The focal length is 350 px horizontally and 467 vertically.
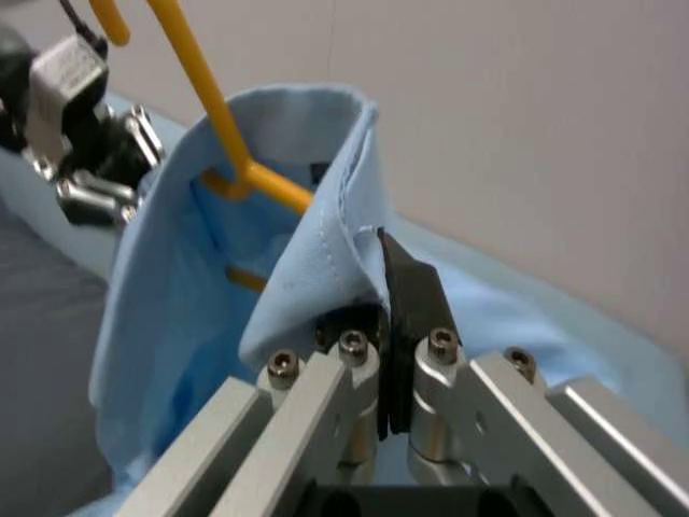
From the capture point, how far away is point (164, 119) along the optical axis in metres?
0.873

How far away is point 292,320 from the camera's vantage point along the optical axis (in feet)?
0.375
